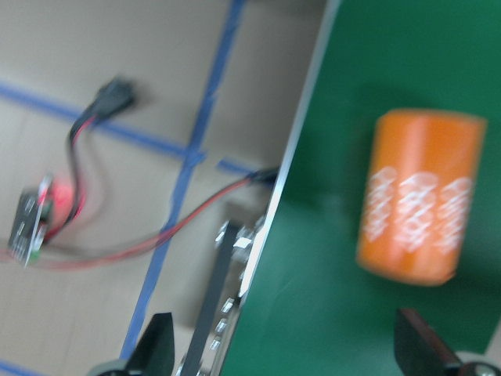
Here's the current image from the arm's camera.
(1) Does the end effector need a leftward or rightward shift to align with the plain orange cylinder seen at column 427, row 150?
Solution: right
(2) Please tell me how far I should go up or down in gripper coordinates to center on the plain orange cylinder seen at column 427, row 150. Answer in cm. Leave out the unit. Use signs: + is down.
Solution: -7.4
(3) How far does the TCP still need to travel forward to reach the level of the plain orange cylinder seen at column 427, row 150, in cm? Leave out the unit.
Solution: 3.1
